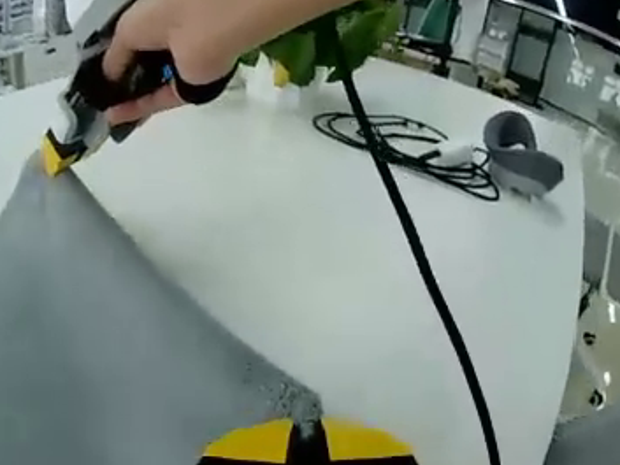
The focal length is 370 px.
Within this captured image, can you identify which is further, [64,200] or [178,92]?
[64,200]

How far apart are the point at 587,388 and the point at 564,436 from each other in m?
1.423

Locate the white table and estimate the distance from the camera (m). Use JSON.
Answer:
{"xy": [283, 230], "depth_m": 0.330}

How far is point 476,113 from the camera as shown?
958 mm

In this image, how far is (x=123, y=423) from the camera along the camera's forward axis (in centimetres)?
15.2

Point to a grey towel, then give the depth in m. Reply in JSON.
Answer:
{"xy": [20, 351], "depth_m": 0.166}

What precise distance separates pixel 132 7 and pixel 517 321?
34.7 cm

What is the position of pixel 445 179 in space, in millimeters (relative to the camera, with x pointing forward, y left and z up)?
(478, -182, 73)

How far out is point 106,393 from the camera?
6.38 inches

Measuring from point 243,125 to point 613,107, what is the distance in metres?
5.971

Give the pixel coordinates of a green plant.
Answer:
(325, 44)

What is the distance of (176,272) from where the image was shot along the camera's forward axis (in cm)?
26.5

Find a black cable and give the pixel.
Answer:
(432,290)

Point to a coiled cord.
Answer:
[415, 150]

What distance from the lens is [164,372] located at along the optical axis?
17.4 centimetres

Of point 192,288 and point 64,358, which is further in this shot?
point 192,288

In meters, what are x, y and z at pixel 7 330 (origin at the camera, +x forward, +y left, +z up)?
(0.174, 0.195, -0.059)

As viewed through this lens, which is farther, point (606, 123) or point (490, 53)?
point (490, 53)

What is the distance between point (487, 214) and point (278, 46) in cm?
39.2

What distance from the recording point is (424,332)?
0.250m

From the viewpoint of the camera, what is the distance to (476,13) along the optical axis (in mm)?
4887

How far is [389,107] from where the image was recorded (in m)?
0.780
